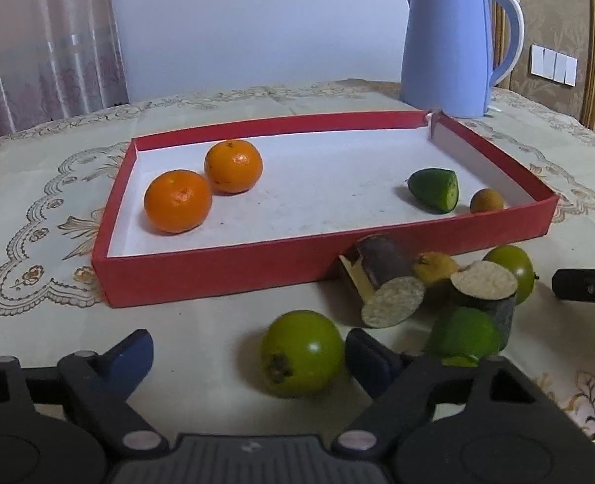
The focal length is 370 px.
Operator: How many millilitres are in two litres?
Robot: There are 2000 millilitres in two litres.
Operator: How far from the camera would you say the small yellow fruit seen at x=436, y=266 is? Report lengths in mm. Roughly is fine. Tell me briefly.
Robot: Depth: 179 millimeters.
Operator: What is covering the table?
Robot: A patterned cream tablecloth
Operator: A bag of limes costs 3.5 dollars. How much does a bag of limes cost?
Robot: A bag of limes costs 3.5 dollars.
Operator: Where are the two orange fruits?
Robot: In the red-edged tray
Operator: How much extra distance from the camera does the small brown fruit seen at x=486, y=201 have compared with the spot at pixel x=158, y=349? Report lengths in mm. Roughly is fine. Tell me briefly.
Robot: About 83 millimeters further away.
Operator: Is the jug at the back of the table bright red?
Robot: No, the jug at the back is light blue.
